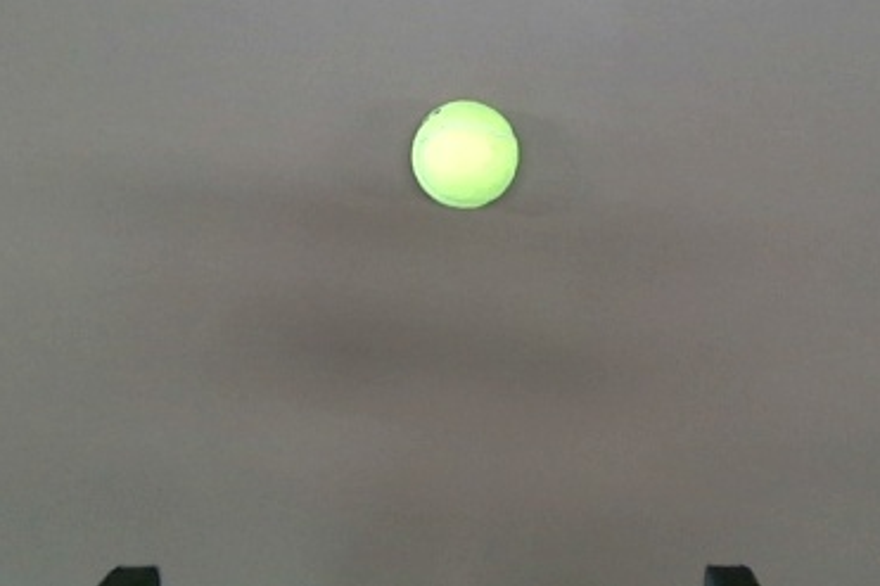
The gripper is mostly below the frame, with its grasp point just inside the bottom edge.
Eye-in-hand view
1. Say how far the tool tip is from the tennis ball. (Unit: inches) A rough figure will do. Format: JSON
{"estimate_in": 16}
